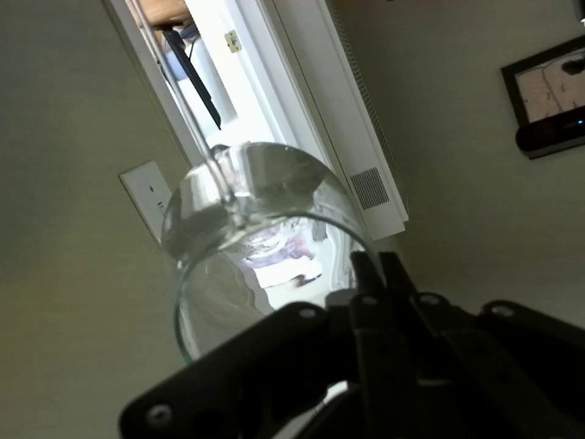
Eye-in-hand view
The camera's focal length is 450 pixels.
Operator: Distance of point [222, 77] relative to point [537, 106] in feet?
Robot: 3.8 feet
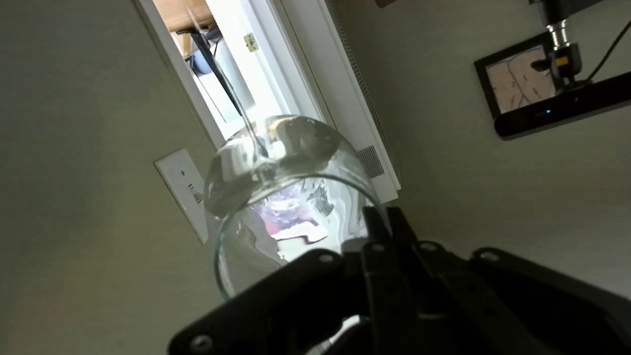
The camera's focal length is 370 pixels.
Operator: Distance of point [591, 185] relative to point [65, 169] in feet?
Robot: 6.7 feet
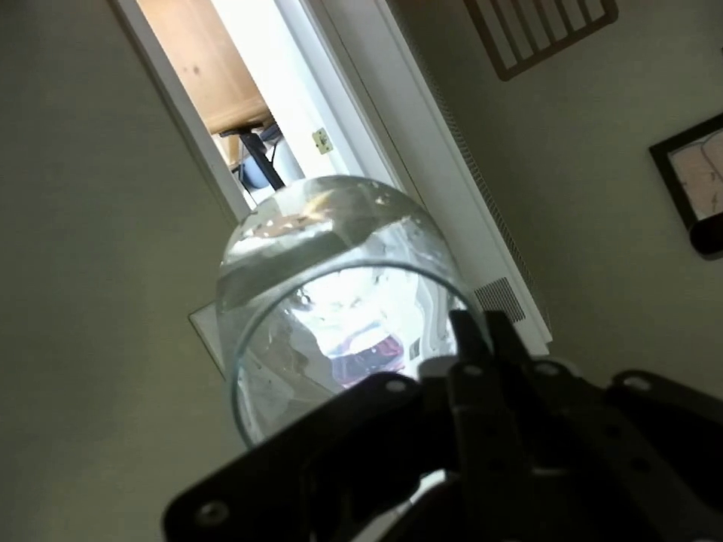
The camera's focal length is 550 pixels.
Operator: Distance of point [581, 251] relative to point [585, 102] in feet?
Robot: 1.5 feet
